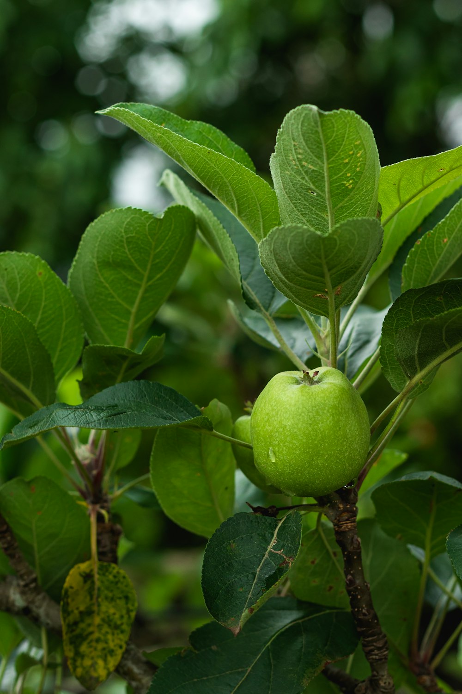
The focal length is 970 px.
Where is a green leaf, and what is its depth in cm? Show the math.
Position in the image: (206, 164)
Endpoints: (119, 103), (278, 221)
Apparent size = sqrt((278 - 119)^2 + (221 - 103)^2) = 198 px
True size ≈ 9.5 cm
Distance from the camera = focal length * true size / apparent size = 970 * 9.5 / 198 = 46.5 cm
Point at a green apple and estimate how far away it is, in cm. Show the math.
Position in the image: (309, 431)
Endpoints: (306, 495), (314, 369)
Apparent size = sqrt((314 - 306)^2 + (495 - 369)^2) = 126 px
True size ≈ 5.6 cm
Distance from the camera = focal length * true size / apparent size = 970 * 5.6 / 126 = 43.1 cm
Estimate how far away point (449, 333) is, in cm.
44.5
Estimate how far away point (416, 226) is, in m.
0.565
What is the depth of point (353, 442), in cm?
42.8
